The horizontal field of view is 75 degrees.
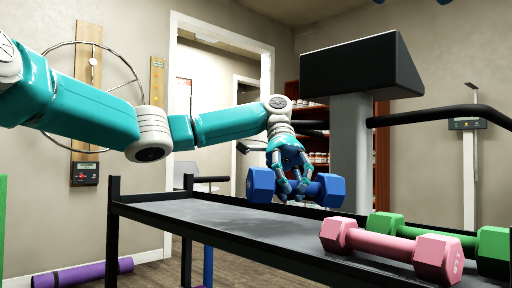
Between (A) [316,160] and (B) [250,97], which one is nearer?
(A) [316,160]

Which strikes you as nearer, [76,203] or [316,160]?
[76,203]

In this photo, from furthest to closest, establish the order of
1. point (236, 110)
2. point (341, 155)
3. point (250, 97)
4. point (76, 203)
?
1. point (250, 97)
2. point (76, 203)
3. point (341, 155)
4. point (236, 110)

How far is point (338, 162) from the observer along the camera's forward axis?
35.64 inches

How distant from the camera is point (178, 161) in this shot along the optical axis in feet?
13.938

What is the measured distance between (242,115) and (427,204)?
106.98 inches

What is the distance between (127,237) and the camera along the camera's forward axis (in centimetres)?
255.9

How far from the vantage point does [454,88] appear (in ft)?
9.102

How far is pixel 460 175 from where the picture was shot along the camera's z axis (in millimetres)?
2717

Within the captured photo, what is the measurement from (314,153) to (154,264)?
202.6cm

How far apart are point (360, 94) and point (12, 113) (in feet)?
2.443

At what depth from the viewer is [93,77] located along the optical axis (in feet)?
7.818

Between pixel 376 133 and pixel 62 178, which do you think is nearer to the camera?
pixel 62 178

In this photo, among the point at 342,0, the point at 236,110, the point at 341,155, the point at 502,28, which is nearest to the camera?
the point at 236,110

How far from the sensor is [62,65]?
226.7 centimetres

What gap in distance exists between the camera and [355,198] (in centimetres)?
86.5

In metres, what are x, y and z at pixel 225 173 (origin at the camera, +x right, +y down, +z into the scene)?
(-0.449, 0.434, 4.875)

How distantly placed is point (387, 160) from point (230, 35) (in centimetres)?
194.1

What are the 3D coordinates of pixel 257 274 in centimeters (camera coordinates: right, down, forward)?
(1.1, 95.5, 242.6)

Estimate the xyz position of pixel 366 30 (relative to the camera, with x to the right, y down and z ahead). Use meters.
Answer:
(1.122, -1.153, 3.367)

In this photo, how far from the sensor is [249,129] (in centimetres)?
72.8

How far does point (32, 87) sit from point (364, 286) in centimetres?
46.9

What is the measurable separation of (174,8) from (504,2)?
264.5 cm
